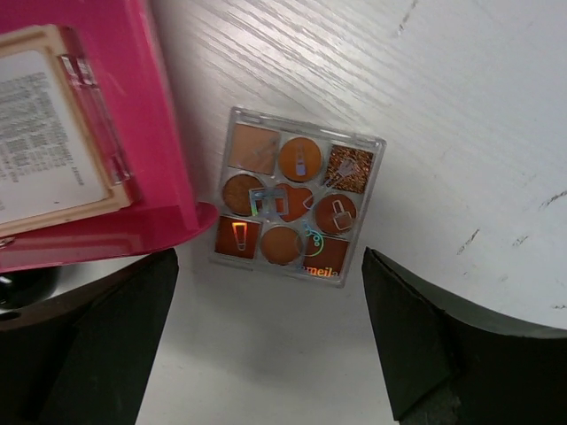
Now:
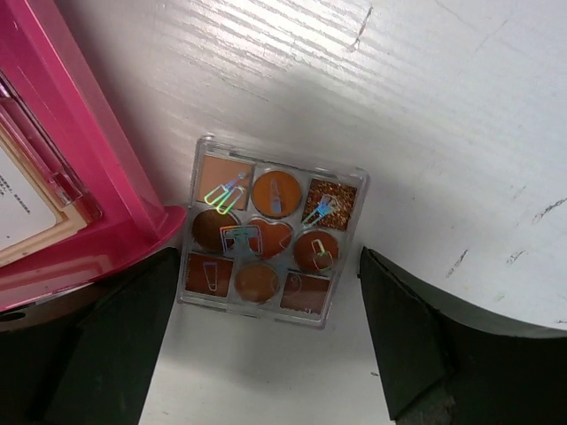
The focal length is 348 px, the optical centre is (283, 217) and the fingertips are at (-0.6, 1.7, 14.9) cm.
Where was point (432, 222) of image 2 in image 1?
[448, 199]
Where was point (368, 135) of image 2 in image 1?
[399, 112]
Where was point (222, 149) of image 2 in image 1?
[252, 117]
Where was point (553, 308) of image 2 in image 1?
[551, 293]
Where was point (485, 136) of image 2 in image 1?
[504, 125]
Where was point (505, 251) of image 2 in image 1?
[512, 235]
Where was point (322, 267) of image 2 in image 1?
[342, 226]
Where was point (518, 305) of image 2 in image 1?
[520, 288]
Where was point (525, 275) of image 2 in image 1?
[529, 259]
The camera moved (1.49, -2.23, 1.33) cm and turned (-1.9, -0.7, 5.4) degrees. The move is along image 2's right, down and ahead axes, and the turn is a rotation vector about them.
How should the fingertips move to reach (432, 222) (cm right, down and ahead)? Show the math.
In image 1: (448, 199)
Lens distortion: small
Without the rotation = (448, 199) rotated by (1.9, 0.7, -5.4) degrees = (451, 171)
Parallax in y = 171 - 222 = -51 px
Pixels from centre = 171 - 217 = -46 px
Depth = (focal length * move down - pixels from centre * move ahead) / parallax = (348 * (-2.23) - (-46) * 1.33) / (-51) = (-776.04 - (-61.18)) / (-51) = -714.86 / (-51) = 14.0 cm
Right of the camera = (x - centre x) * depth / focal length = (432 - 283) * 14.0 / 348 = 6.0 cm
Down from the camera = (y - centre y) * depth / focal length = (222 - 217) * 14.0 / 348 = 0.2 cm
From the fingertips = (right, down, depth) - fingertips = (6.0, 0.2, 14.0) - (-0.6, 1.7, 14.9) = (6.6, -1.5, -0.9) cm
Between the fingers? no
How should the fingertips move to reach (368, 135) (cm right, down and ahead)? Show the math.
In image 1: (399, 112)
Lens distortion: small
Without the rotation = (399, 112) rotated by (1.9, 0.7, -5.4) degrees = (394, 88)
Parallax in y = 88 - 135 = -47 px
Pixels from centre = 88 - 217 = -129 px
Depth = (focal length * move down - pixels from centre * move ahead) / parallax = (348 * (-2.23) - (-129) * 1.33) / (-47) = (-776.04 - (-171.57)) / (-47) = -604.47 / (-47) = 12.9 cm
Right of the camera = (x - centre x) * depth / focal length = (368 - 283) * 12.9 / 348 = 3.2 cm
Down from the camera = (y - centre y) * depth / focal length = (135 - 217) * 12.9 / 348 = -3.0 cm
From the fingertips = (right, down, depth) - fingertips = (3.2, -3.0, 12.9) - (-0.6, 1.7, 14.9) = (3.8, -4.7, -2.0) cm
Between the fingers? no
